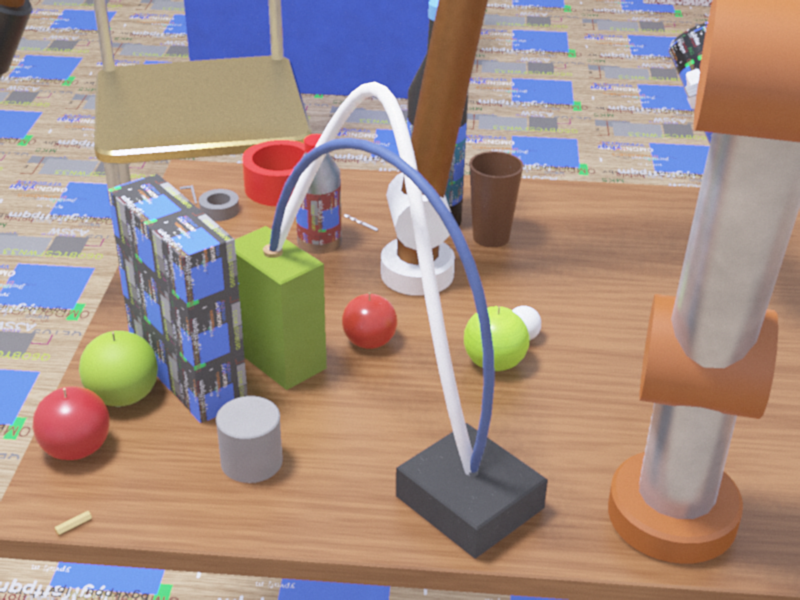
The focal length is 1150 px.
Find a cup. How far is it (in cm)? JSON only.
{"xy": [494, 196], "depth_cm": 143.8}
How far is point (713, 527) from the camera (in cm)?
105.3
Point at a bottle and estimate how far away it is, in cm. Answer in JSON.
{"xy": [320, 207], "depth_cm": 143.2}
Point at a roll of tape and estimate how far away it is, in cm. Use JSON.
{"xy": [270, 159], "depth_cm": 162.0}
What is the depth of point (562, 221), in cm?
154.6
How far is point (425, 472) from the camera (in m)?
1.09
